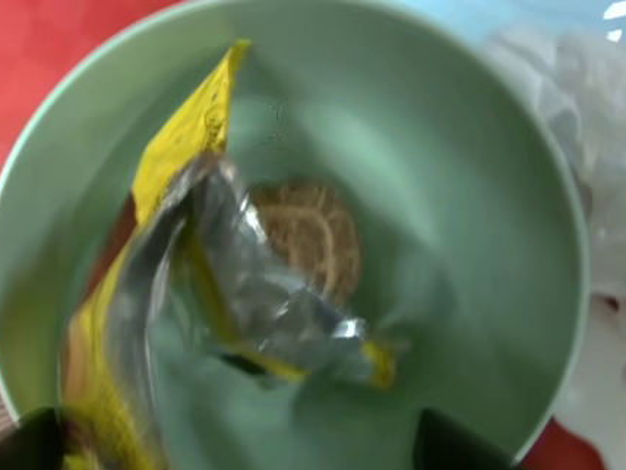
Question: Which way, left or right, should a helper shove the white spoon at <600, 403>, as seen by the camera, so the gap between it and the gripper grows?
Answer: right

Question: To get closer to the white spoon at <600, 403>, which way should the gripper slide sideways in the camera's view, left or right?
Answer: right

